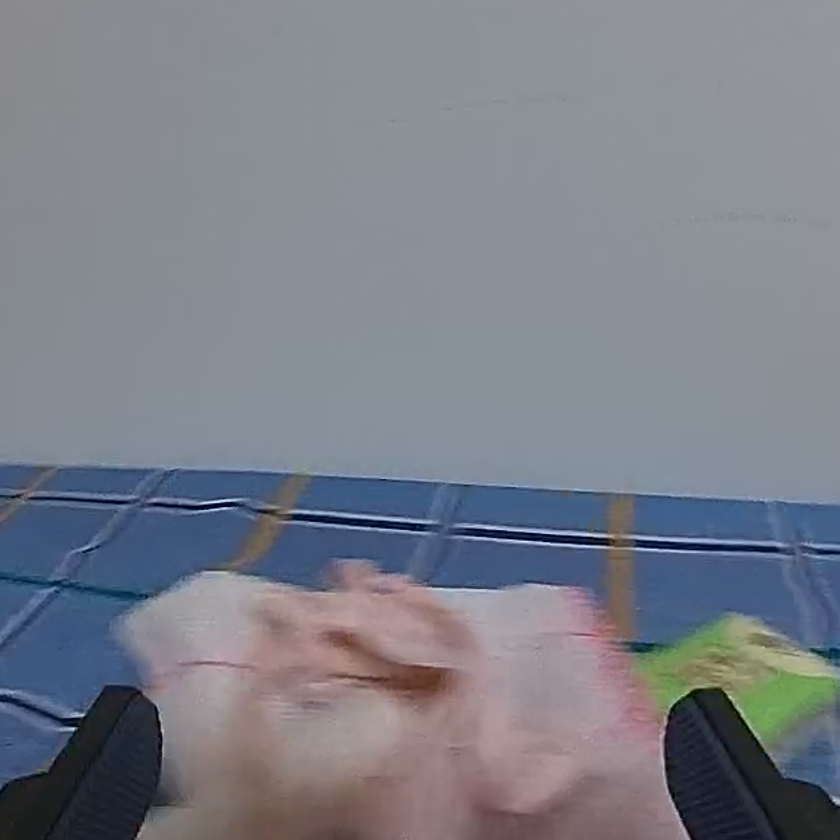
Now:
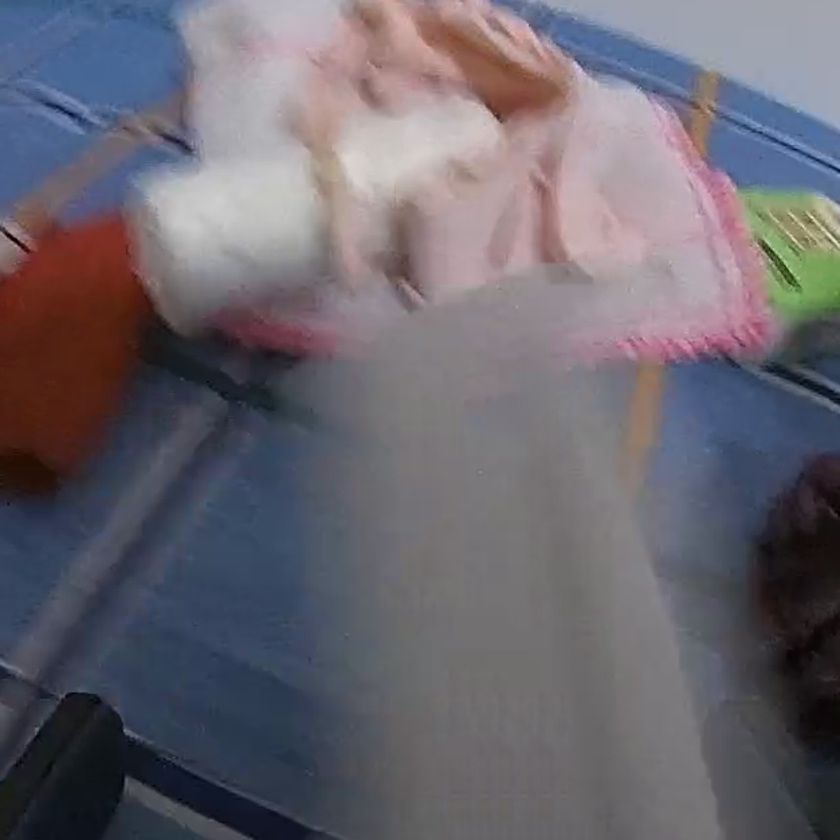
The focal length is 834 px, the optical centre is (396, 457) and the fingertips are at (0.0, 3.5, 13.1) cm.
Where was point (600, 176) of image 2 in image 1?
[513, 715]
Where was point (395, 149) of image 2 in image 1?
[319, 764]
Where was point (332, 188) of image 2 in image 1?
[273, 814]
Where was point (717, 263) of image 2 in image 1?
[637, 751]
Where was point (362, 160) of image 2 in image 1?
[292, 782]
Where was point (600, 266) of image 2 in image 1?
[530, 801]
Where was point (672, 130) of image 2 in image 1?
[585, 616]
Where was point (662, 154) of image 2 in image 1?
[571, 657]
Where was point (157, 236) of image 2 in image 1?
out of view
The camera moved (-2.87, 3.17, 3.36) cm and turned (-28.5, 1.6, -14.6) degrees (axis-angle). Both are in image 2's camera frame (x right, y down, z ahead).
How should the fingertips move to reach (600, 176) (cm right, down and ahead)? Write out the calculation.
In image 1: (513, 715)
Lens distortion: too large to triangulate
Depth by eye ≈ 19.3 cm
Right of the camera ≈ 5.0 cm
Down from the camera ≈ -6.9 cm
From the fingertips = (right, down, depth) - fingertips = (5.0, -6.9, 19.3) - (0.0, 3.5, 13.1) = (5.0, -10.4, 6.2) cm
Would closing now pinch that exact spot? no
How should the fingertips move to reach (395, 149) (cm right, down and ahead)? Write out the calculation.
In image 1: (319, 764)
Lens distortion: too large to triangulate
Depth by eye ≈ 16.0 cm
Right of the camera ≈ 0.0 cm
Down from the camera ≈ -6.2 cm
From the fingertips = (right, down, depth) - fingertips = (0.0, -6.2, 16.0) - (0.0, 3.5, 13.1) = (0.0, -9.7, 2.9) cm
Would closing now pinch that exact spot? no
